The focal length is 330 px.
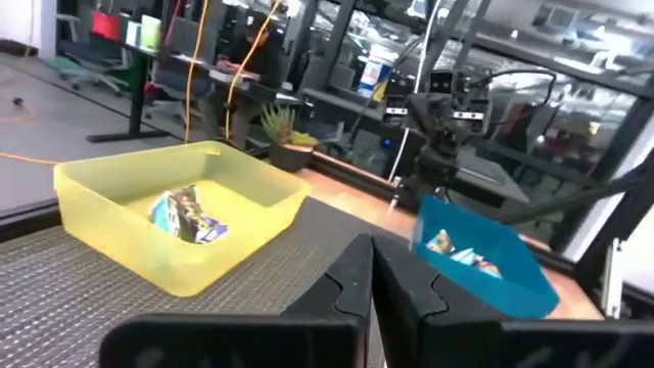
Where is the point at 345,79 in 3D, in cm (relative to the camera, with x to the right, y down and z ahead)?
(6.0, -40.9, 125.0)

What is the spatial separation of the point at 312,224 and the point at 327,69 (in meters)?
0.806

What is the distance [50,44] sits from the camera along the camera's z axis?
4.484m

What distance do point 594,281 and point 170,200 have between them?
80.1 centimetres

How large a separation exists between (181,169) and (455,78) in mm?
466

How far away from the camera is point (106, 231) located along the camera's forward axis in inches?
12.18

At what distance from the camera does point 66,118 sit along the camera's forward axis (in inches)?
119.34

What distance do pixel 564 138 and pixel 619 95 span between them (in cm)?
55.4

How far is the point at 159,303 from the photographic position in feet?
0.941

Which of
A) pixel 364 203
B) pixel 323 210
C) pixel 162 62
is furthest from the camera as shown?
pixel 162 62

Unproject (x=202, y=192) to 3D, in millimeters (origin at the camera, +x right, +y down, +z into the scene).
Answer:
(-196, 8, 508)

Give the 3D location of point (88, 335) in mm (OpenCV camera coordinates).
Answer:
(-176, 108, 238)

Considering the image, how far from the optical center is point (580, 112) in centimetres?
323.3

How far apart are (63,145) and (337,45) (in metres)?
2.495

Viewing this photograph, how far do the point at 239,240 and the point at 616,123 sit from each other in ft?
13.065

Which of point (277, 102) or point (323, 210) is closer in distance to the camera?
point (323, 210)

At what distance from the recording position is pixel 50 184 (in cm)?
200.9

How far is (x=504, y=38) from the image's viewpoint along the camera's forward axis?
3.416 m

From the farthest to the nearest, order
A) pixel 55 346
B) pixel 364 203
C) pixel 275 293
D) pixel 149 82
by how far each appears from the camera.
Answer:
1. pixel 149 82
2. pixel 364 203
3. pixel 275 293
4. pixel 55 346

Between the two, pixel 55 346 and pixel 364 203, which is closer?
pixel 55 346

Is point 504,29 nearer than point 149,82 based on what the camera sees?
Yes

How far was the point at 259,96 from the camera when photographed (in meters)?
2.073

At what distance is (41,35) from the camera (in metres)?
4.365
